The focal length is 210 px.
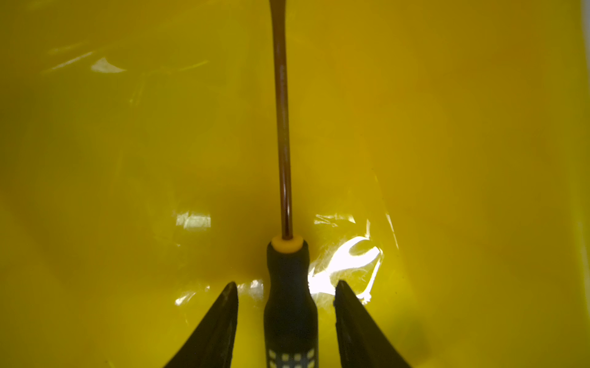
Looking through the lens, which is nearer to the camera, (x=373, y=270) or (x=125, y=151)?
(x=125, y=151)

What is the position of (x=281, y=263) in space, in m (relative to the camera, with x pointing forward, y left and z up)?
(0.084, 0.003, -0.033)

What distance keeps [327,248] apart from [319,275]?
0.050 feet

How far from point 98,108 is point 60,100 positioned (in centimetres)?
1.3

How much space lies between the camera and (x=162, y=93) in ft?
0.28

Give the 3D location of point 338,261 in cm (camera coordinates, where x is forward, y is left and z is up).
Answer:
(11.3, -2.7, -4.3)

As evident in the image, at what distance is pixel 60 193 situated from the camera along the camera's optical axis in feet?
0.28

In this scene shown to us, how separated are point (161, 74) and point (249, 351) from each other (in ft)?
0.45

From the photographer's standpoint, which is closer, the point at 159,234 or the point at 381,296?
the point at 159,234

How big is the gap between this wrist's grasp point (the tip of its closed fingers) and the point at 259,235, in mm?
29

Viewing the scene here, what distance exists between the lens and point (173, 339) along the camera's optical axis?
0.11 m

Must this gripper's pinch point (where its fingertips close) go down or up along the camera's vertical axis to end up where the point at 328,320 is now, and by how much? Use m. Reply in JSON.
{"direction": "down", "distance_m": 0.027}

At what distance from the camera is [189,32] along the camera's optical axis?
0.08 m

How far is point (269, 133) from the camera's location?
9.3 cm

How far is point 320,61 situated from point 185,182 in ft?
0.25

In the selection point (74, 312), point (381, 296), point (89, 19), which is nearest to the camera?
point (89, 19)

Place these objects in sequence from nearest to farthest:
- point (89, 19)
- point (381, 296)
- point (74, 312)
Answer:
point (89, 19) → point (74, 312) → point (381, 296)

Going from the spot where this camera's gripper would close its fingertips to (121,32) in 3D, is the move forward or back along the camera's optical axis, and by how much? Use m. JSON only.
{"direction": "back", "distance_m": 0.018}

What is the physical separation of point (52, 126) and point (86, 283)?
6.5 cm

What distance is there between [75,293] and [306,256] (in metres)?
0.10

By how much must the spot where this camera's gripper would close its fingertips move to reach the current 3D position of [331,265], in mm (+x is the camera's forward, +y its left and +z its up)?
(19, -24, 6)

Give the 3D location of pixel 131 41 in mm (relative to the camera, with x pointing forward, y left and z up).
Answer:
(79, 60, 49)

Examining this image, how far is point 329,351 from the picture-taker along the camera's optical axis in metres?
0.12

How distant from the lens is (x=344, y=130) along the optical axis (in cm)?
9.4

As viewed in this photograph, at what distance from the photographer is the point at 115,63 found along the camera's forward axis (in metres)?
0.08

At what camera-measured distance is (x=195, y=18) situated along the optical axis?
0.263ft

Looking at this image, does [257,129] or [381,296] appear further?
[381,296]
